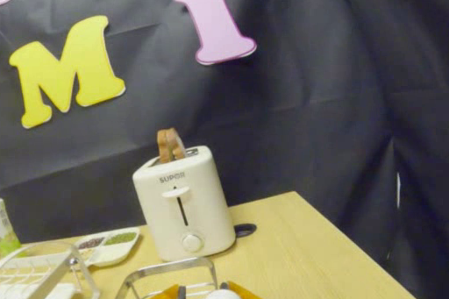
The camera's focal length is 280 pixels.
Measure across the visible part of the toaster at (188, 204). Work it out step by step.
True size ≈ 11.8 cm
Endpoints: (145, 217), (223, 194)
Size in pixels = √((223 − 145)² + (217 − 194)²) = 81 px
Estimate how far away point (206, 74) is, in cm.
69.0
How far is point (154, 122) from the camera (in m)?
0.708
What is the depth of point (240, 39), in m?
0.675
